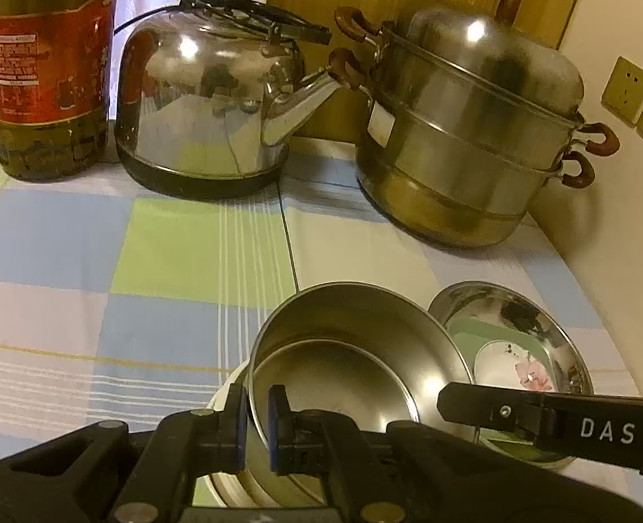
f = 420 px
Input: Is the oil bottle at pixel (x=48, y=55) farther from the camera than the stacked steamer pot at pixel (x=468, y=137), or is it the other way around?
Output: stacked steamer pot
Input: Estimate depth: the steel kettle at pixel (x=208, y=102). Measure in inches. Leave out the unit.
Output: 16.1
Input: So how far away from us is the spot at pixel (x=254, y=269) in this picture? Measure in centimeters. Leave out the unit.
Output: 41.4
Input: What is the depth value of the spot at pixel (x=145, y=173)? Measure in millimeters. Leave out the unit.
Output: 449
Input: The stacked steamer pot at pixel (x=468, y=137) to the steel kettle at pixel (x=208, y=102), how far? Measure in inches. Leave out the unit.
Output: 11.0
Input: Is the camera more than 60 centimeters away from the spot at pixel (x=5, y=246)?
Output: no
